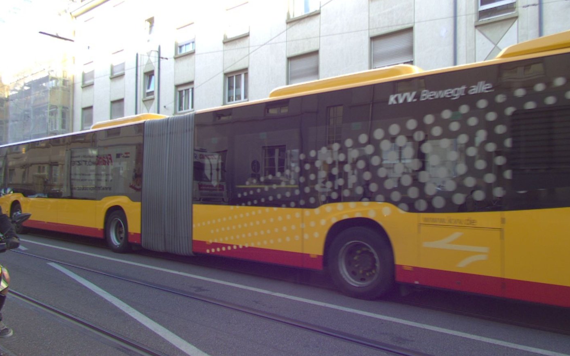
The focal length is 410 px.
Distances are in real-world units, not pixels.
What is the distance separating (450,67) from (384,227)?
6.55ft

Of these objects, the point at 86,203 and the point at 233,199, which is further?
the point at 86,203

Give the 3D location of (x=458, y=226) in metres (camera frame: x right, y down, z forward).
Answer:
(1.94, 0.52, 4.54)

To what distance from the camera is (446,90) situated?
4.60 meters

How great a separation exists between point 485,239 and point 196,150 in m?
4.97

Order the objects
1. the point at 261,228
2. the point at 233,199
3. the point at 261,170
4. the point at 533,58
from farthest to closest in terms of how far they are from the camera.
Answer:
the point at 261,170, the point at 233,199, the point at 261,228, the point at 533,58

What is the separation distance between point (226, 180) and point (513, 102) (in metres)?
4.36

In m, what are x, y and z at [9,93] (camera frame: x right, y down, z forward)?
(-27.08, -8.08, 39.89)

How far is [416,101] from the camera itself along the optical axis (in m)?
4.84

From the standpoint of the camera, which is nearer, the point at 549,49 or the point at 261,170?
the point at 549,49

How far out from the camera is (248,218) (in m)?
6.49

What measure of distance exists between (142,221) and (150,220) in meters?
0.17

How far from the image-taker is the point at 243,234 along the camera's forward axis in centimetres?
649

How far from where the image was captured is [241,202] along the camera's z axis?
6535 mm

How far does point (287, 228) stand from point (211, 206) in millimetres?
1745

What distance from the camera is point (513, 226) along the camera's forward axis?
4213mm

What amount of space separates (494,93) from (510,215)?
1.27 meters

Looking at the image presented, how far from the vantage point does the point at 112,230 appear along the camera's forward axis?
8.99 meters

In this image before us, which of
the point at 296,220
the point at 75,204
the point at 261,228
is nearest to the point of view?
the point at 296,220

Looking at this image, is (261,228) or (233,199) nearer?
(261,228)

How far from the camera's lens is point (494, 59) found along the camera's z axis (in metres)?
4.39

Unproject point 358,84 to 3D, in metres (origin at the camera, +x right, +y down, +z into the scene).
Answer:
(0.96, -1.20, 5.35)

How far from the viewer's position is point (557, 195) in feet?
14.0
